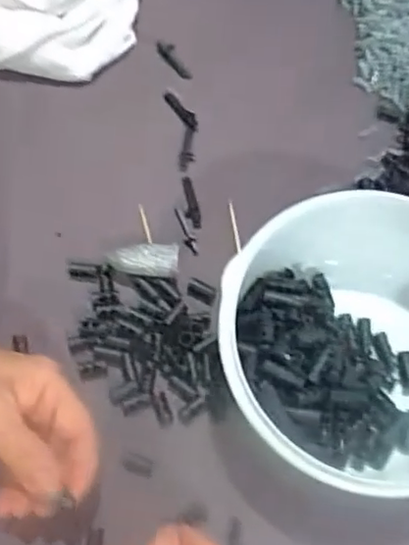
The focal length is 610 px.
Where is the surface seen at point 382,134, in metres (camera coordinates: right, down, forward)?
(0.126, -0.097, 0.462)

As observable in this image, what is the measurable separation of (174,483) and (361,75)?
325 mm

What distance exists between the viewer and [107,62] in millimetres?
457

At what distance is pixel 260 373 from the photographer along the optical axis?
1.139 ft

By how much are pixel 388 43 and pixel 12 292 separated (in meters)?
0.323

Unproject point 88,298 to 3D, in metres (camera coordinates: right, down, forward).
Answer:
(-0.076, 0.018, 0.395)

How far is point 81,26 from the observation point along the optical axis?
0.454m

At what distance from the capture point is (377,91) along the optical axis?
47.5 centimetres

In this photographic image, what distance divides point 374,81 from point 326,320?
0.201 meters

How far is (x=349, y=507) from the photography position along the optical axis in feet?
1.264

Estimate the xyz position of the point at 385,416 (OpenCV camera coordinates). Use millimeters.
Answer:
(110, 89, 377)

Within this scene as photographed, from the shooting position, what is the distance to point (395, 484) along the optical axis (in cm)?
30.1

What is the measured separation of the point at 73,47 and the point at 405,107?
9.56 inches

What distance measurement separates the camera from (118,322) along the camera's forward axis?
38.9cm

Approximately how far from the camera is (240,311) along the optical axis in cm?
38.0

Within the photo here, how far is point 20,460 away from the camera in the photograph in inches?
11.99

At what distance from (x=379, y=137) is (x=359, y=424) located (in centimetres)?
21.1

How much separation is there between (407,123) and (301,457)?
0.888 feet
